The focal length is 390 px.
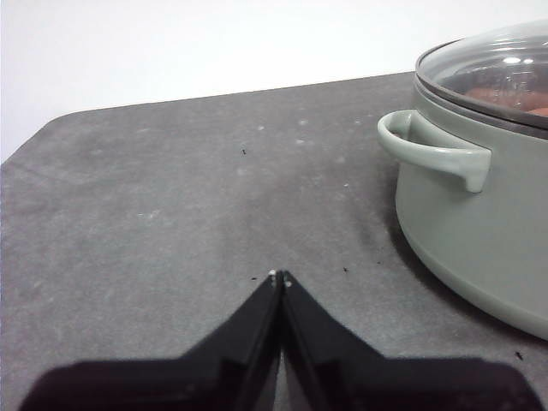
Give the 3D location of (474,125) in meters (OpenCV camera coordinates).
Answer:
(0.100, -0.042, 0.202)

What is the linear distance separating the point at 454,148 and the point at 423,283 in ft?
0.39

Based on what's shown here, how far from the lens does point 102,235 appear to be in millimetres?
378

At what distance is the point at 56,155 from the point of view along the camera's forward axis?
1.849ft

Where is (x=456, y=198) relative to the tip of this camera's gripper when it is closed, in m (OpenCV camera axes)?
(0.101, -0.031, 0.090)

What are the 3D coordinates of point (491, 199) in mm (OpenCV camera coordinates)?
(111, -4, 206)

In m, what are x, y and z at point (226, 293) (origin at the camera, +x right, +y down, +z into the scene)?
(-0.041, 0.067, 0.298)

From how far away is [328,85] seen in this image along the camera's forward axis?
756 millimetres

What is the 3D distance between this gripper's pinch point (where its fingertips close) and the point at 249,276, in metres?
0.18

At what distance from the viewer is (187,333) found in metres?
0.27

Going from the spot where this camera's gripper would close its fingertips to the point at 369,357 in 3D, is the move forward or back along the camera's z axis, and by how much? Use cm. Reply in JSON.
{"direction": "back", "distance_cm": 5.7}

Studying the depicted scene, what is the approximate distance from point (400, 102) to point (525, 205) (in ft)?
1.56

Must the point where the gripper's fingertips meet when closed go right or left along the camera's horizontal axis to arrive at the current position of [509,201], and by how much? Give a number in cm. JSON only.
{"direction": "right", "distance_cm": 11.6}

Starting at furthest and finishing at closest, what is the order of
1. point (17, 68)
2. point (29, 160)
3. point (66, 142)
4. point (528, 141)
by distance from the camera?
point (17, 68) > point (66, 142) > point (29, 160) > point (528, 141)

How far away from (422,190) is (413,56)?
0.63m

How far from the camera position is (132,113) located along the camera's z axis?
703mm

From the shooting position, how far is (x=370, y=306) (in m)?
0.28

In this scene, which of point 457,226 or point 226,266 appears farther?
point 226,266

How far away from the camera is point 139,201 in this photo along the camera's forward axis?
42.9cm

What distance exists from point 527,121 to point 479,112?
24mm

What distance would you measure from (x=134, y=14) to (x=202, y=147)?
31.3 centimetres

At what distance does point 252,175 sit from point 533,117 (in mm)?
318

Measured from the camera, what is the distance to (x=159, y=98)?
29.38 inches

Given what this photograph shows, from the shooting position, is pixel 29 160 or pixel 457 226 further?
pixel 29 160

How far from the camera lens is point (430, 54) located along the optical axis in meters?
0.30

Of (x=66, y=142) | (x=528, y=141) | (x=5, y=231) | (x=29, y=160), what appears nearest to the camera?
(x=528, y=141)

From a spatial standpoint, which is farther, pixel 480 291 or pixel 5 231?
pixel 5 231
